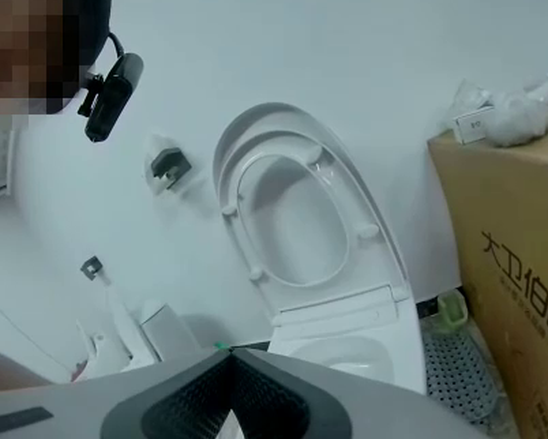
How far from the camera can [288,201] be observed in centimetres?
53.4

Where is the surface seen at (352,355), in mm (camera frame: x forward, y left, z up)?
(436, -203, -320)

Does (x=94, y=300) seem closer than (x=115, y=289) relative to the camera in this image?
No

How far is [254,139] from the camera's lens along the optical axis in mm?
458

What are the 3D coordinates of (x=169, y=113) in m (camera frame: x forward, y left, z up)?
(0.697, 0.381, 0.417)

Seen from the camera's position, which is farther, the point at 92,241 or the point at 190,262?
the point at 92,241

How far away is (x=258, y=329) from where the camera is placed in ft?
3.154

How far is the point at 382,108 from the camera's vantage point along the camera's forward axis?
1.863ft

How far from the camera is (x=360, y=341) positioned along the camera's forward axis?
406 mm

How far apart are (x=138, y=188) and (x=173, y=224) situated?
0.819ft

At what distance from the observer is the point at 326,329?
461 millimetres

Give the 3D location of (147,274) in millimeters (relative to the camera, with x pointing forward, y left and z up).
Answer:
(1034, 731, -313)

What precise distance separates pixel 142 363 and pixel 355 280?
3.315 feet

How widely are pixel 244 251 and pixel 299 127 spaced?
33.9 centimetres

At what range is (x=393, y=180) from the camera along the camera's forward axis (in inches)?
24.72

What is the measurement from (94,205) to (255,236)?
109.4cm

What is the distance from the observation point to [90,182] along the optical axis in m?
0.909

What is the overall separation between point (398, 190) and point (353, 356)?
50.3 centimetres

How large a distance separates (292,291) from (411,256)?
0.474 m

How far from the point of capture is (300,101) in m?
0.610

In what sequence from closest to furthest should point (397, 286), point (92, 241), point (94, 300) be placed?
point (397, 286) < point (92, 241) < point (94, 300)

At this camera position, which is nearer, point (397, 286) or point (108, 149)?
point (397, 286)

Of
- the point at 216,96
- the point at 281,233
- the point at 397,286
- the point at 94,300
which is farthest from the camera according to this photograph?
the point at 94,300
